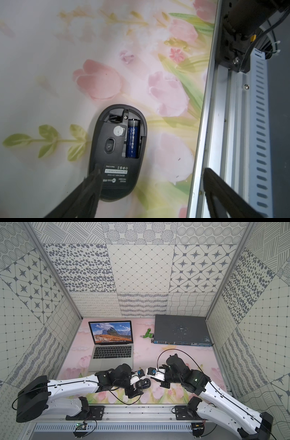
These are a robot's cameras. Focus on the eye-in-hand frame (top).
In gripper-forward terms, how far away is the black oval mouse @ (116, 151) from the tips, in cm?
About 3.5cm.
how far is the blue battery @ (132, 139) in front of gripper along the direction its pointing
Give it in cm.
About 4.7cm.
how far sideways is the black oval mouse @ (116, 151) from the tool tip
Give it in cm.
3.9cm left.
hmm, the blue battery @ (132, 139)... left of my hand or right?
Left.
